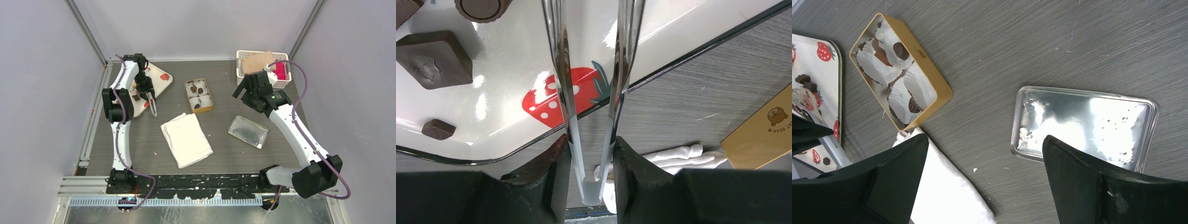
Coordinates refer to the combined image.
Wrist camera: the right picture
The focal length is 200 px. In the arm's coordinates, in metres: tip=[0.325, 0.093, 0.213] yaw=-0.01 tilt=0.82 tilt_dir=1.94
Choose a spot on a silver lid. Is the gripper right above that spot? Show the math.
Silver lid: at (1081, 121)
Spot straight below the gripper: (1029, 111)
Offset right in the picture ≈ 0.079 m
Offset up in the picture ≈ -0.013 m
Picture right, in the arm's axes = (cos(yaw), sin(yaw)) = (cos(-0.01), sin(-0.01)) = (1.000, -0.010)
Picture up, in the arm's axes = (-sin(yaw), cos(yaw)) = (0.010, 1.000)
Move = offset right × picture right + offset up × picture up = 0.079 × (1.000, -0.010) + (-0.013) × (0.010, 1.000) = (0.079, -0.014) m
Target = tip + move = (0.325, 0.093) + (0.079, -0.014) = (0.404, 0.079) m
Length of the move = √(0.079² + (-0.014)²) = 0.080 m
Lined up (within 0.02 m)? 0.080 ≥ 0.02, so no
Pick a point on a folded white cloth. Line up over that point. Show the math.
Folded white cloth: at (946, 191)
Spot straight below the gripper: (1029, 111)
Offset right in the picture ≈ -0.156 m
Offset up in the picture ≈ -0.163 m
Picture right, in the arm's axes = (cos(yaw), sin(yaw)) = (cos(-0.01), sin(-0.01)) = (1.000, -0.010)
Picture up, in the arm's axes = (-sin(yaw), cos(yaw)) = (0.010, 1.000)
Move = offset right × picture right + offset up × picture up = -0.156 × (1.000, -0.010) + (-0.163) × (0.010, 1.000) = (-0.158, -0.161) m
Target = tip + move = (0.325, 0.093) + (-0.158, -0.161) = (0.167, -0.068) m
Length of the move = √((-0.158)² + (-0.161)²) = 0.226 m
Lined up before moving (within 0.02 m)? 0.226 ≥ 0.02, so no
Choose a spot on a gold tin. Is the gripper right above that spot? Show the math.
Gold tin: at (941, 88)
Spot straight below the gripper: (1029, 111)
Offset right in the picture ≈ -0.146 m
Offset up in the picture ≈ 0.038 m
Picture right, in the arm's axes = (cos(yaw), sin(yaw)) = (cos(-0.01), sin(-0.01)) = (1.000, -0.010)
Picture up, in the arm's axes = (-sin(yaw), cos(yaw)) = (0.010, 1.000)
Move = offset right × picture right + offset up × picture up = -0.146 × (1.000, -0.010) + 0.038 × (0.010, 1.000) = (-0.146, 0.039) m
Target = tip + move = (0.325, 0.093) + (-0.146, 0.039) = (0.179, 0.132) m
Length of the move = √((-0.146)² + 0.039²) = 0.151 m
Lined up (within 0.02 m)? 0.151 ≥ 0.02, so no
